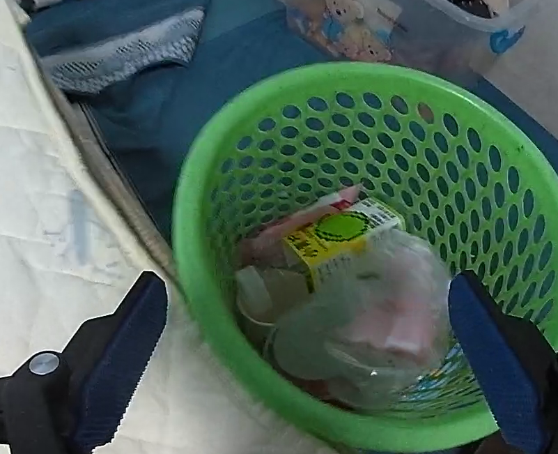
Operator: Work out which of the spot at [490, 86] and the spot at [391, 367] is closer to the camera.
Robot: Of the two, the spot at [490, 86] and the spot at [391, 367], the one nearest the camera is the spot at [391, 367].
Operator: What depth would a depth sensor at the camera report for the spot at [102, 86]?
Robot: The camera is separated from the spot at [102, 86] by 66.6 cm.
Operator: Is the spot at [382, 213] farther from the camera than the spot at [511, 406], or is it the other way around?
Robot: Comparing the spot at [511, 406] and the spot at [382, 213], the more distant object is the spot at [382, 213].
Operator: What's the depth to the spot at [103, 116]?
Robot: The photo places the spot at [103, 116] at a depth of 64.2 cm.
Operator: The spot at [207, 362] is how far from the camera?
Robot: In this image, the depth of the spot at [207, 362] is roughly 19.9 cm.
